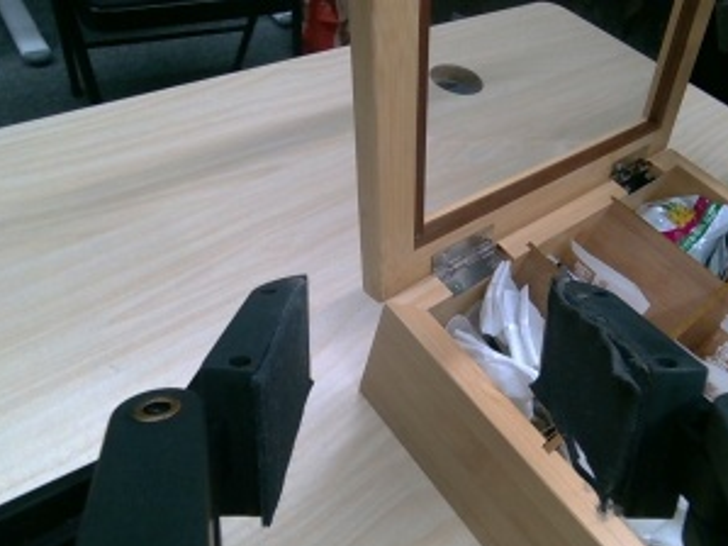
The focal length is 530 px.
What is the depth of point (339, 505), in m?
0.232
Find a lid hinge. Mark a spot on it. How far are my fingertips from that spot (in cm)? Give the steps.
Where the fingertips would meet: pixel (429, 327), depth ~ 11.4 cm
Lid hinge: pixel (466, 262), depth ~ 23.1 cm
Forward = object depth - fingertip depth = 23.1 - 11.4 = 11.7 cm
Right of the fingertips ~ 2.6 cm
Down from the fingertips ~ -2.1 cm
Distance = sqrt(forward**2 + right**2 + down**2) = sqrt(11.7**2 + 2.6**2 + (-2.1)**2) = 12.2 cm
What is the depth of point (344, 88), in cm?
43.5
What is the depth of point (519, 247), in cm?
24.3
